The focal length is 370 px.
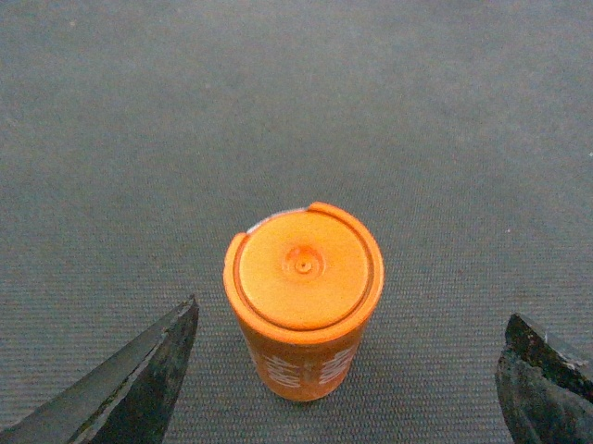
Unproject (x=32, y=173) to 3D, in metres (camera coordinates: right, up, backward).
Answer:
(-0.172, 0.037, -0.234)

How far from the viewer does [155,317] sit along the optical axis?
178 mm

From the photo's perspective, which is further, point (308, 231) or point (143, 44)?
point (143, 44)

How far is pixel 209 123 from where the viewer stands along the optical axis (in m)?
0.27

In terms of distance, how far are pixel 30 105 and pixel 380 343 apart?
0.988 ft

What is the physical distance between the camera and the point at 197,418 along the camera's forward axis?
15.3 centimetres

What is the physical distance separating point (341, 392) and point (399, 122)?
197 millimetres

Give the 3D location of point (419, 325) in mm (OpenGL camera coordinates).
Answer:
(56, -46, -179)

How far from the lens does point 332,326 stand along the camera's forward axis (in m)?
0.09

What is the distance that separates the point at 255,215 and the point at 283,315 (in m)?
0.13

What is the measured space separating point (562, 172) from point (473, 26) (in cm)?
22.0

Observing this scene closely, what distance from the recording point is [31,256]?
0.647 ft

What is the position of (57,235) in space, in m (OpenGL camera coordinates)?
(-0.136, -0.003, -0.205)

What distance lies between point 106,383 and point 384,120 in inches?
9.97

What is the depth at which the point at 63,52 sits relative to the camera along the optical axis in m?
0.33

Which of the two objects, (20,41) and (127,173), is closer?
(127,173)

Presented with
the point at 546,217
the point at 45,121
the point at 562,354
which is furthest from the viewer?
the point at 45,121

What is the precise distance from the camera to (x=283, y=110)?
28.0 cm

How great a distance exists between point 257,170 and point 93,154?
0.11 meters

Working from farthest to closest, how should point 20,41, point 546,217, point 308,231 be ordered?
1. point 20,41
2. point 546,217
3. point 308,231

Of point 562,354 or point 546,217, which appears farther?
point 546,217

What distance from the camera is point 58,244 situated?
0.20m

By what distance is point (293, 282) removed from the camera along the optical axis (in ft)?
0.32
